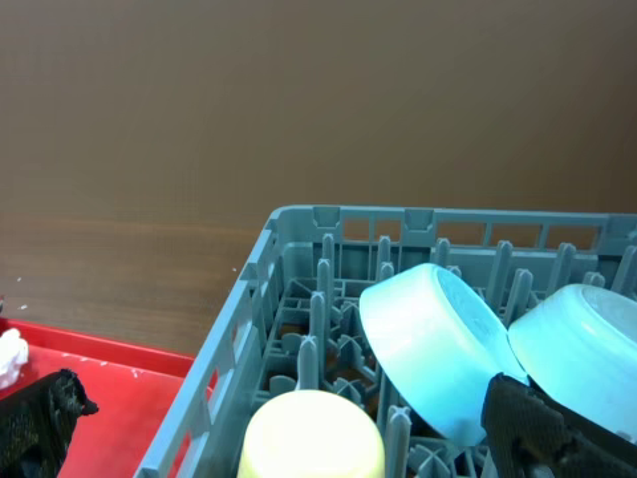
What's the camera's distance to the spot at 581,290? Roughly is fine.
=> Maybe 11 in.
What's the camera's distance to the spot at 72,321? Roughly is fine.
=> Maybe 17 in.
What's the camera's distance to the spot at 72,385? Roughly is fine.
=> Maybe 4 in.
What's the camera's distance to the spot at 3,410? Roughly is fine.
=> Maybe 3 in.
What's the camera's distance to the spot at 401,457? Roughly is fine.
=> Maybe 9 in.
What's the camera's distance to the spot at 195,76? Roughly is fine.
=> Maybe 23 in.
